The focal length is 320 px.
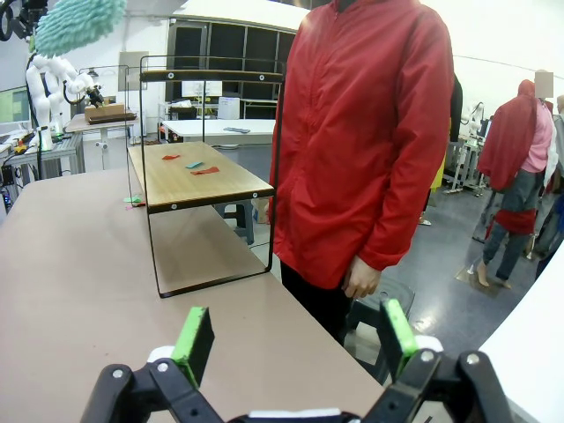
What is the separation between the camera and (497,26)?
12.602 feet

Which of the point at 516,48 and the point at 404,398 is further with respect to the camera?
the point at 516,48

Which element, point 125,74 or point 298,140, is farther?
point 125,74

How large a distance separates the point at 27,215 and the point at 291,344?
78.6 centimetres

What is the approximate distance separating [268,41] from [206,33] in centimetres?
145.4

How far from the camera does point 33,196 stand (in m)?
0.800

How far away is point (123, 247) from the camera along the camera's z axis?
60.7 centimetres

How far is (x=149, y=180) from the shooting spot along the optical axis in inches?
19.98

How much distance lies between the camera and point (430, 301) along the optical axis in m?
1.826

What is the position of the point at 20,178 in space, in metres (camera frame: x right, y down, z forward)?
(-2.169, -0.357, 1.964)

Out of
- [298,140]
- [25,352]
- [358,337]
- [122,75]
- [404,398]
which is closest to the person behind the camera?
[404,398]

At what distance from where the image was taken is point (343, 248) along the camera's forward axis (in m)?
0.616

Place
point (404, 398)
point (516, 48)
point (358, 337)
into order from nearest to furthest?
point (404, 398)
point (358, 337)
point (516, 48)

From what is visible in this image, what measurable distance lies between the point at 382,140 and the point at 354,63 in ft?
0.493

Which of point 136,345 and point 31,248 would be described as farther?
point 31,248

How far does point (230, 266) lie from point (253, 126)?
1792 millimetres

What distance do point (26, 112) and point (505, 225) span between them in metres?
4.066

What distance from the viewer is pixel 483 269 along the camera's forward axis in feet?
6.491

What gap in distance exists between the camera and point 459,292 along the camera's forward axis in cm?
192.4

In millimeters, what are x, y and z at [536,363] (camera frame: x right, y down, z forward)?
(423, 237, 366)

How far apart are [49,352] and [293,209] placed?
1.711 ft

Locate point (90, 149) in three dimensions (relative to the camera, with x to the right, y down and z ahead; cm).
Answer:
(-152.0, -57.0, 214.2)

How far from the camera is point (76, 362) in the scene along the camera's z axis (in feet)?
1.085
